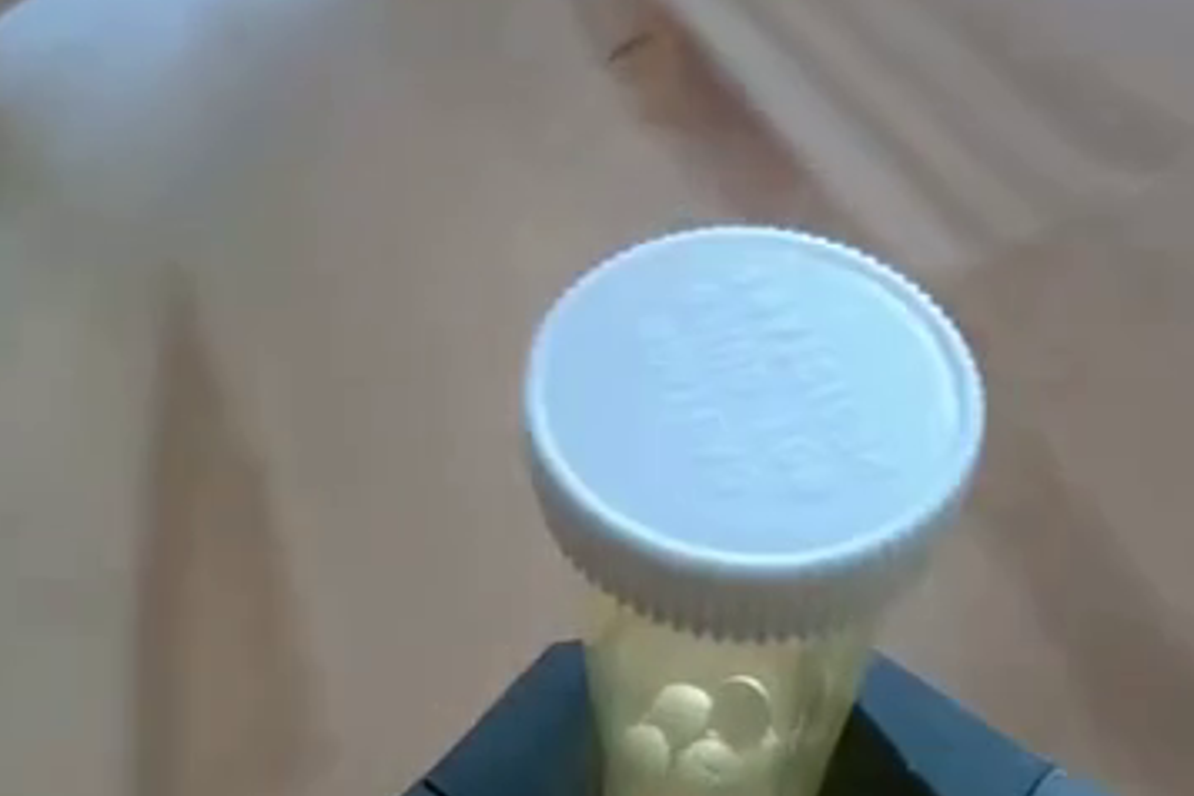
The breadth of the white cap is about 25 millimeters.
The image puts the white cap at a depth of 61 millimeters.
